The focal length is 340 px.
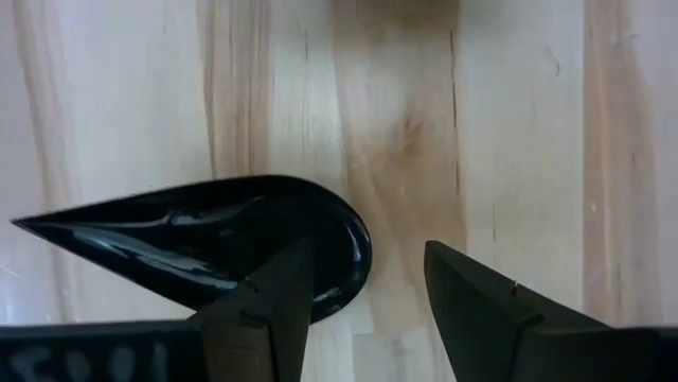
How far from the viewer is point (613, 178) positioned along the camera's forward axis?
125 millimetres

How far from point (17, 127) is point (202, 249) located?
7.5cm

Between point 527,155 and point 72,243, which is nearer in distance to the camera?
point 72,243

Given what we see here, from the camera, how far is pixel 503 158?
4.78 inches

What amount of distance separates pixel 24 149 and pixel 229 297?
0.10m

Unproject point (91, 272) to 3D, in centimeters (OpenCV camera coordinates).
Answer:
(-8.6, 2.7, 11.6)

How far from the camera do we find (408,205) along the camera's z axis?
0.396 feet

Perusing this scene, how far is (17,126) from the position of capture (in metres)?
0.11

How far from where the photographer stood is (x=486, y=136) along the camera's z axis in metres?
0.12

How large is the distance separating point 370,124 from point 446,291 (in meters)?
0.06

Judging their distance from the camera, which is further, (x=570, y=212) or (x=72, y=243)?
(x=570, y=212)

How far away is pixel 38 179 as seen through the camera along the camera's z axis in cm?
11.3

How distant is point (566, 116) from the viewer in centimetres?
12.2

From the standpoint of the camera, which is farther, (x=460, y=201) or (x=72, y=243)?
(x=460, y=201)

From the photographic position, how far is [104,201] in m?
0.10

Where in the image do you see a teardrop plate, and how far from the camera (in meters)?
[201, 239], 0.104 meters

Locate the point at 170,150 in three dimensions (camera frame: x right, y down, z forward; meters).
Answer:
(-0.058, -0.015, 0.114)
